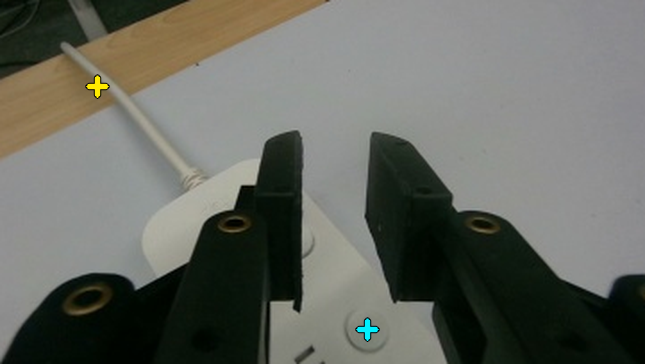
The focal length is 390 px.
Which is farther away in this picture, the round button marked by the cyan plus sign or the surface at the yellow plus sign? the surface at the yellow plus sign
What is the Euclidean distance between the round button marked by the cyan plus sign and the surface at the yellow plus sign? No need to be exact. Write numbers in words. ten inches
